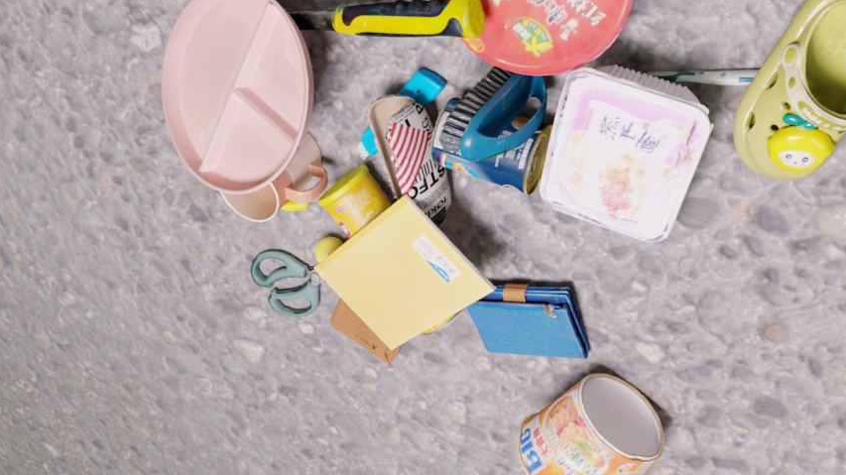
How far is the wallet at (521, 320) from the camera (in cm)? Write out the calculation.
Opposite edges: (469, 314), (582, 320)
True size ~ 13.5 cm
Size in pixels = sqrt((582 - 469)**2 + (320 - 314)**2) = 113 px
Focal length ~ 910 px
Depth = focal length * true size / size in pixels = 910 * 13.5 / 113 = 108.7 cm
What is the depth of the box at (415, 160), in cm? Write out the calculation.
Opposite edges: (393, 94), (432, 221)
True size ~ 14.8 cm
Size in pixels = sqrt((432 - 393)**2 + (221 - 94)**2) = 133 px
Depth = focal length * true size / size in pixels = 910 * 14.8 / 133 = 101.3 cm
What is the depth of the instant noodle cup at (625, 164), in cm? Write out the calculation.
Opposite edges: (647, 74), (597, 225)
True size ~ 15.3 cm
Size in pixels = sqrt((647 - 597)**2 + (225 - 74)**2) = 159 px
Depth = focal length * true size / size in pixels = 910 * 15.3 / 159 = 87.6 cm
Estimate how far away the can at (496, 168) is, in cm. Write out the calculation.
Opposite edges: (436, 127), (543, 161)
True size ~ 11.7 cm
Size in pixels = sqrt((543 - 436)**2 + (161 - 127)**2) = 112 px
Depth = focal length * true size / size in pixels = 910 * 11.7 / 112 = 95.1 cm
